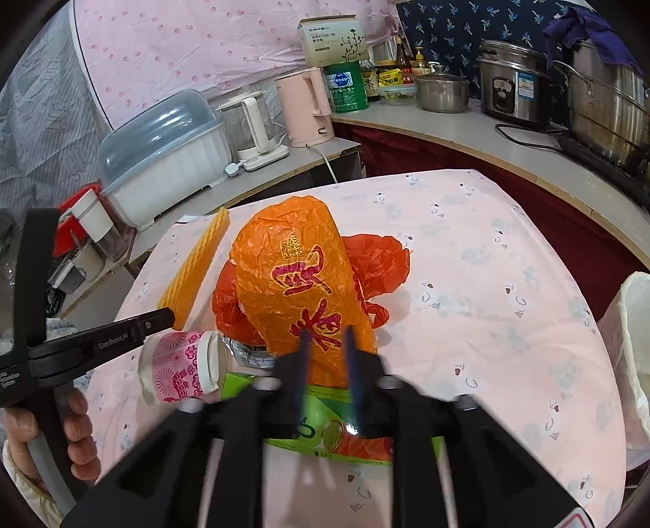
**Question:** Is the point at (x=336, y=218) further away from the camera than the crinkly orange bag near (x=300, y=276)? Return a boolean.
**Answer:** true

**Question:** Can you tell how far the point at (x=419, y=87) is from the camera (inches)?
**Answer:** Roughly 23 in.

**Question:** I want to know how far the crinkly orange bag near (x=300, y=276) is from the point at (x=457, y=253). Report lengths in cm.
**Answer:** roughly 21 cm

